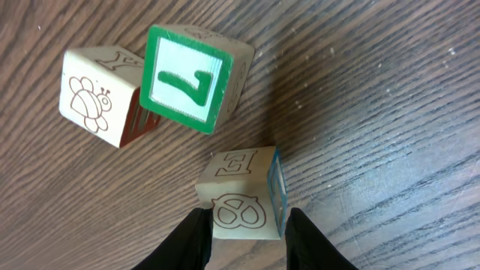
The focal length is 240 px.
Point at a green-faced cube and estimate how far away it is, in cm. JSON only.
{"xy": [197, 61], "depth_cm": 7.7}
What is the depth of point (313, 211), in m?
0.12
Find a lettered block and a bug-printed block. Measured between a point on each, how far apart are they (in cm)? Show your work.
Lettered block: pixel (241, 183), depth ~ 9.2 cm
Bug-printed block: pixel (99, 104), depth ~ 9.4 cm
Gap across the image ~ 6.3 cm
Depth gap = 9.4 - 9.2 = 0.2 cm
Straight-line distance = sqrt(gap across the image**2 + depth gap**2) = sqrt(6.3**2 + 0.2**2) = 6.3 cm
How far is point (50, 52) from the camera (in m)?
0.13
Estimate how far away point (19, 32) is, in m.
0.13
